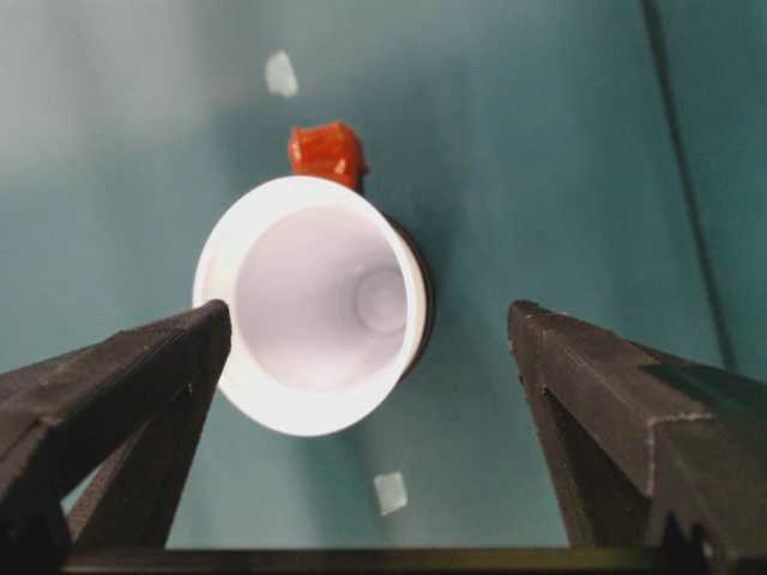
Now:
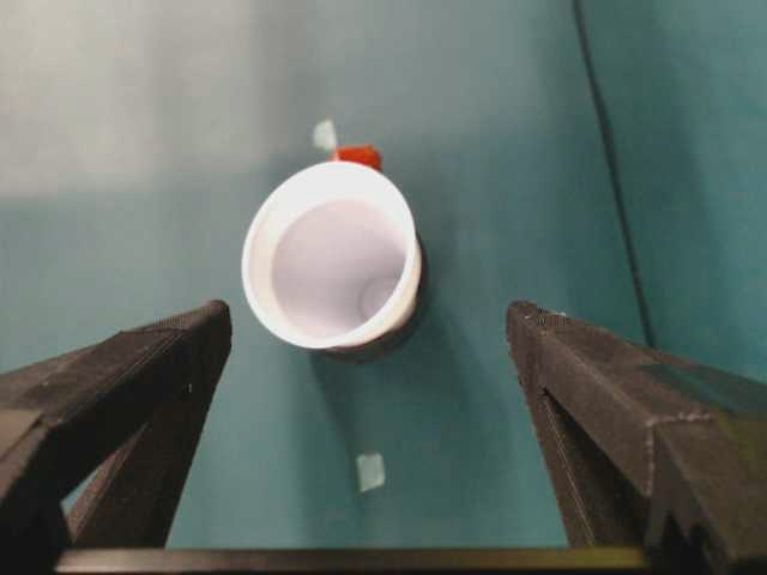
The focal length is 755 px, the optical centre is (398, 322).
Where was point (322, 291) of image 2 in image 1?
[305, 308]
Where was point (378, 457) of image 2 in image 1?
[397, 475]
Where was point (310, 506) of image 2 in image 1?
[326, 535]
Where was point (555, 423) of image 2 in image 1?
on the gripper
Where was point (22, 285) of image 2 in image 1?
out of view
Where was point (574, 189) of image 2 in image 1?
[610, 116]
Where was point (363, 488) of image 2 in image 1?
[384, 510]
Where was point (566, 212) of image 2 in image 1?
[600, 149]
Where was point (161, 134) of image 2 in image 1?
[73, 96]
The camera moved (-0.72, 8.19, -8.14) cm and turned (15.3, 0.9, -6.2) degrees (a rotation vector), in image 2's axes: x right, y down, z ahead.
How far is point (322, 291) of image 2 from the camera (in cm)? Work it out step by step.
Same point in image 1: (305, 308)
Lens distortion: small
With the camera's turn undone = (305, 308) rotated by (-15.3, -0.9, 6.2) degrees = (281, 502)
Disparity in y = 502 - 291 = 211 px
Pixels from centre = 502 - 322 = 180 px
Depth = (focal length * move down - pixels from centre * move ahead) / disparity = (755 * 8.19 - 180 * (-8.14)) / 211 = (6183.45 - (-1465.2)) / 211 = 7648.65 / 211 = 36.2 cm
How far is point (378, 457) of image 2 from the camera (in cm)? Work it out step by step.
Same point in image 1: (397, 475)
Lens distortion: small
With the camera's turn undone = (397, 475) rotated by (-15.3, -0.9, 6.2) degrees = (355, 700)
Disparity in y = 700 - 457 = 243 px
Pixels from centre = 700 - 322 = 378 px
Depth = (focal length * move down - pixels from centre * move ahead) / disparity = (755 * 8.19 - 378 * (-8.14)) / 243 = (6183.45 - (-3076.92)) / 243 = 9260.37 / 243 = 38.1 cm
